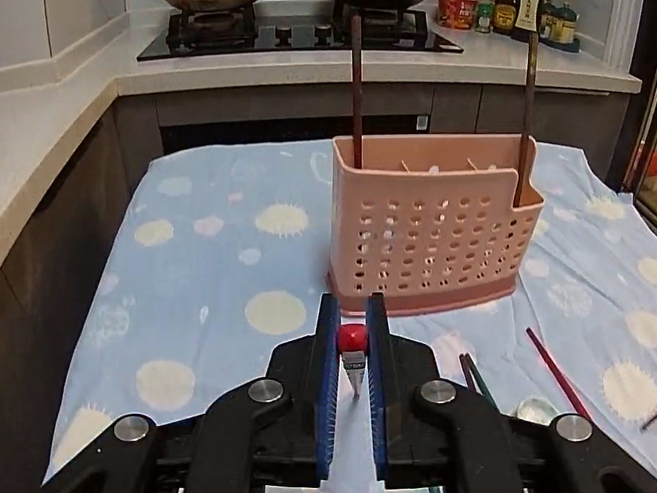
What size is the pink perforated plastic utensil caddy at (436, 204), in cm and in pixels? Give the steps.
Actual size ~ 15.9 cm
Edge pixels: (436, 135), (436, 310)
Size in the image = 310 - 135 = 175 px
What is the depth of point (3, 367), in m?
0.34
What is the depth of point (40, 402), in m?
0.40
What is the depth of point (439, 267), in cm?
36.5
